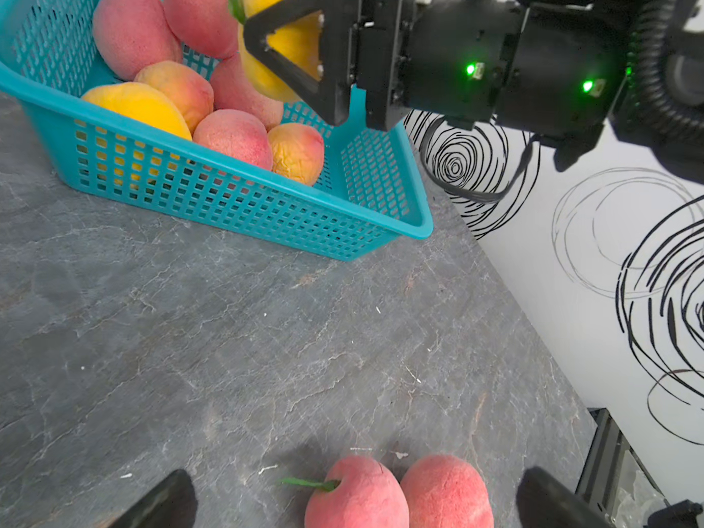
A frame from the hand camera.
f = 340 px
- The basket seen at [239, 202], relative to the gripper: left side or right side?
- Left.
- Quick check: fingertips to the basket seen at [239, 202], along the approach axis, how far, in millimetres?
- 233 millimetres in the pointing direction.
